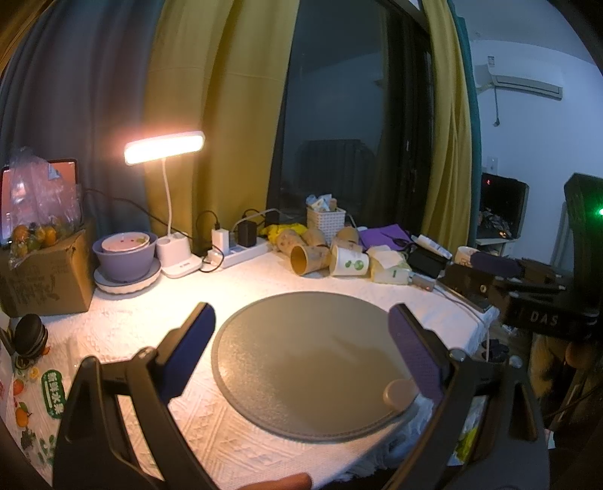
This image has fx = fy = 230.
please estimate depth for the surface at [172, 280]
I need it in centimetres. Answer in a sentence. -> It's 46.2 cm away.
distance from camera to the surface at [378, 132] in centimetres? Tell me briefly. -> Looks like 110.8 cm.
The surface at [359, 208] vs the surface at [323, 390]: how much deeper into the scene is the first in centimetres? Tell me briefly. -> 93.9 cm, approximately.
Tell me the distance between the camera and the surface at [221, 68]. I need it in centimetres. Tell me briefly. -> Somewhere near 43.5 cm.
